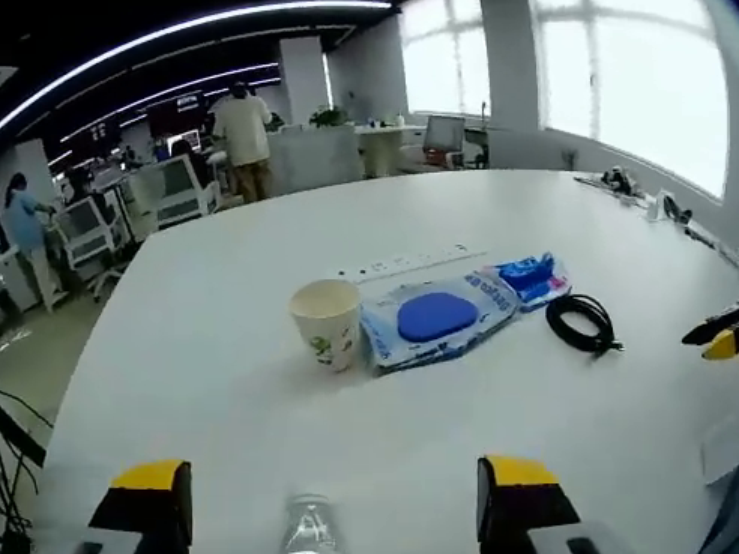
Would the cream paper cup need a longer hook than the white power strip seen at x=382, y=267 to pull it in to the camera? No
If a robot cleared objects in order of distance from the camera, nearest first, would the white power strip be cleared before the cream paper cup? No
